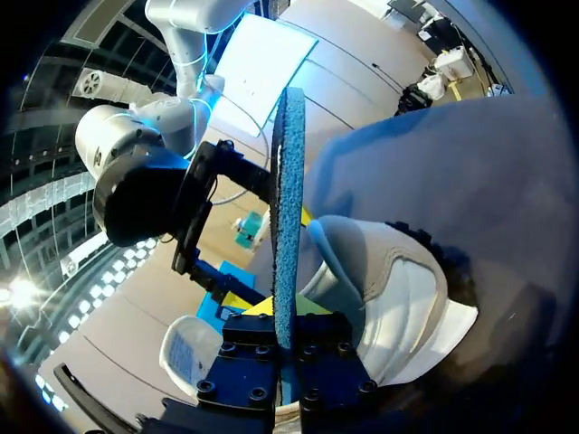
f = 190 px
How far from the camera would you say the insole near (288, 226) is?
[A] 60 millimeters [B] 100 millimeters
[A]
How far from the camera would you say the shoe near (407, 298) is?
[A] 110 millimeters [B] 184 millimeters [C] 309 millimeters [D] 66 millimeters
[D]
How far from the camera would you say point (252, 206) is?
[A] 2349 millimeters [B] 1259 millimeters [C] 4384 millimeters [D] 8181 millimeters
[A]
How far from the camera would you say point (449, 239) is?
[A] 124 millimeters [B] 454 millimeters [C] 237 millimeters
[A]
